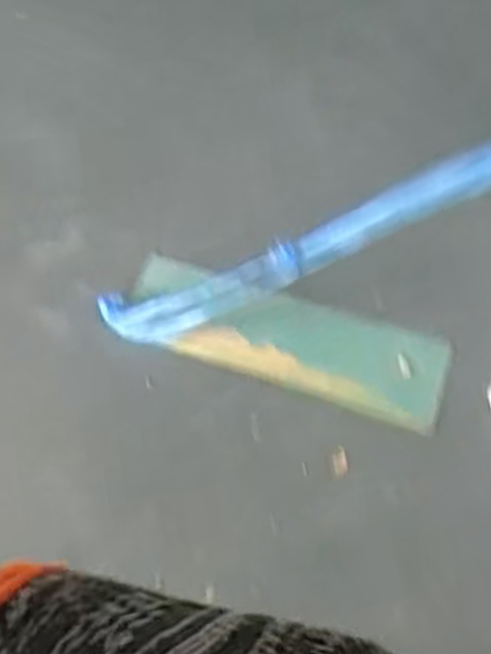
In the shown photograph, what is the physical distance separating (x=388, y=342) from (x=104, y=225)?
311 mm

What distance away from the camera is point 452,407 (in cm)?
91.7

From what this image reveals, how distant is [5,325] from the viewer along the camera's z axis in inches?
40.85

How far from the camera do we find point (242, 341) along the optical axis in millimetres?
933

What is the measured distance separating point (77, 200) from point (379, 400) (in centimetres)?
36.5

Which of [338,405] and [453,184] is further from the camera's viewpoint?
[338,405]

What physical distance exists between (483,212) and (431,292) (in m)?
0.095

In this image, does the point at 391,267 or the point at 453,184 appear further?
the point at 391,267

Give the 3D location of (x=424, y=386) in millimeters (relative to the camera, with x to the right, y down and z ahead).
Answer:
(171, 56, 925)

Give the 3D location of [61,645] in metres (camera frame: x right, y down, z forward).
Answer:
(-0.039, 0.067, 0.206)

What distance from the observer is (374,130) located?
102.1cm

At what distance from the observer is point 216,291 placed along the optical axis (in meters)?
0.878

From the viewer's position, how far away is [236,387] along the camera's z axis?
94.0 centimetres

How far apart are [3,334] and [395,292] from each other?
414 millimetres

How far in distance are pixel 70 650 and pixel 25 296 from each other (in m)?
0.828

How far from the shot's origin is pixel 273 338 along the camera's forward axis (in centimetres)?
95.6

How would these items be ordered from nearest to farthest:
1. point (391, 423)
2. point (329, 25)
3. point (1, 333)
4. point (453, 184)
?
1. point (453, 184)
2. point (391, 423)
3. point (1, 333)
4. point (329, 25)

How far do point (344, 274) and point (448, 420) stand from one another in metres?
0.189

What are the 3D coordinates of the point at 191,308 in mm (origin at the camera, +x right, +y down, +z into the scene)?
(-49, -17, 892)

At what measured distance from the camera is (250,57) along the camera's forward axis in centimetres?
128.8

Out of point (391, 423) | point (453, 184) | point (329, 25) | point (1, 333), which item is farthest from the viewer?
point (329, 25)

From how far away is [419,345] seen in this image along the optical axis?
3.093 feet
